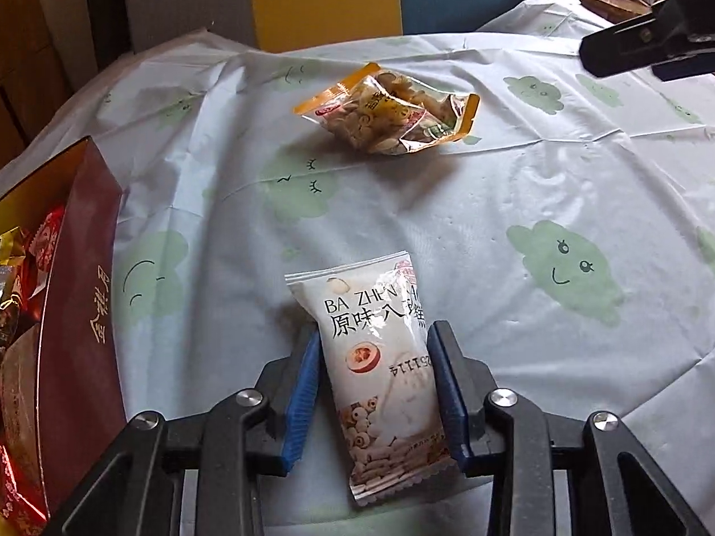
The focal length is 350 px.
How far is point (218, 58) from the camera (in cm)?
41.0
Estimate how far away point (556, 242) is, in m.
0.15
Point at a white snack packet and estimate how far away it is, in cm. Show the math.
Pixel: (368, 312)
Edge pixels: (332, 387), (429, 357)
Size in the image = sqrt((429 - 332)^2 + (387 - 357)^2) = 102 px
Actual size ≈ 3.2 cm
Distance from the camera = focal length * actual size / size in the image = 350 * 3.2 / 102 = 11.0 cm
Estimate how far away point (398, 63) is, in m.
0.30
